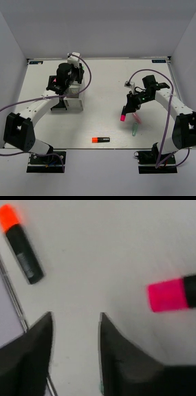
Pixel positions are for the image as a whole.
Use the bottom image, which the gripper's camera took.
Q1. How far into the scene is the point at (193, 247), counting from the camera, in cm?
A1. 22.9 cm.

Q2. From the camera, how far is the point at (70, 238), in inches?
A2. 11.7 in.

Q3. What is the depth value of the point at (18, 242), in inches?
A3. 12.6 in.

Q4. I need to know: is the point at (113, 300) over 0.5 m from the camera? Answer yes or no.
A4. No.

